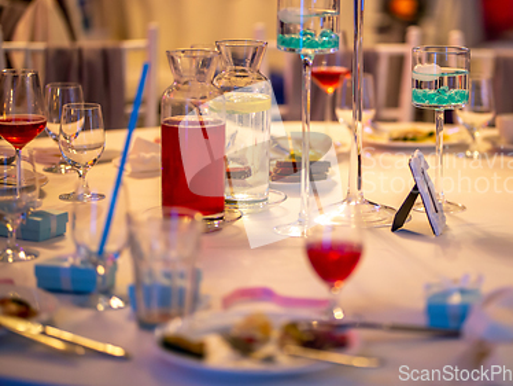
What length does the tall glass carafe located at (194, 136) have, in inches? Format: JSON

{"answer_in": 8.5}

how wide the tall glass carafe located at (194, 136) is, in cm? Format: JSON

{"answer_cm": 7.6}

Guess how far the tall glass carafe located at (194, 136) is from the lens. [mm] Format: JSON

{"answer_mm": 1316}

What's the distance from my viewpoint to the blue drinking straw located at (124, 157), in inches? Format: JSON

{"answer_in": 44.9}

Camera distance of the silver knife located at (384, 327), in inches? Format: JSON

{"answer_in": 40.7}

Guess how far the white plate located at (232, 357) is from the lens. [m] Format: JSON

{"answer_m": 0.985}

